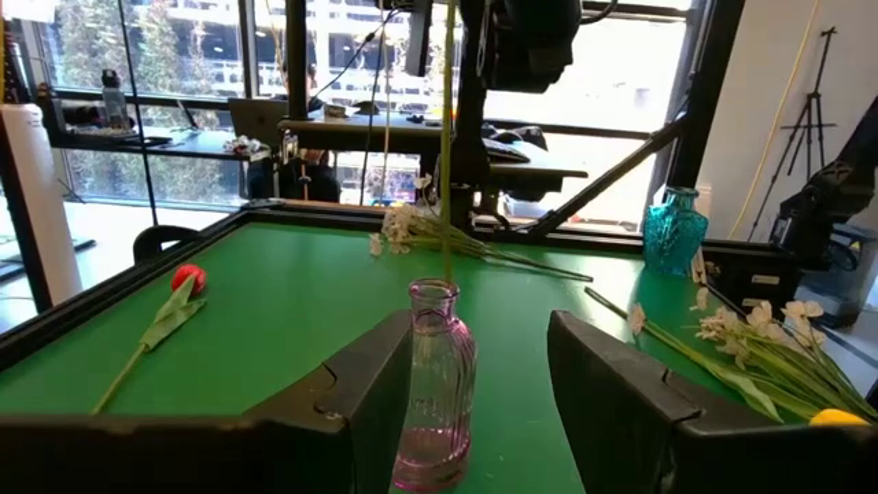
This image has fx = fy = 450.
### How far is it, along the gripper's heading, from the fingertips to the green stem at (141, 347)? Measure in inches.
Roughly 9.6 in.

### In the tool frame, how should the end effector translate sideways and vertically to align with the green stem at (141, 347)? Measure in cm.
Move 28.1 cm to the left and 16.1 cm down.

